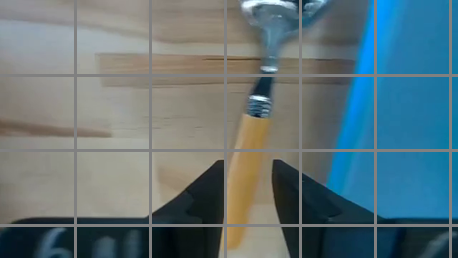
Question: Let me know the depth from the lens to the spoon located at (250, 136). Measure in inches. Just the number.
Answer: 4.8

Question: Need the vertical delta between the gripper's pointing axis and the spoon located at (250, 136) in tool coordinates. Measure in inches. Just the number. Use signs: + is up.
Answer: 0.4

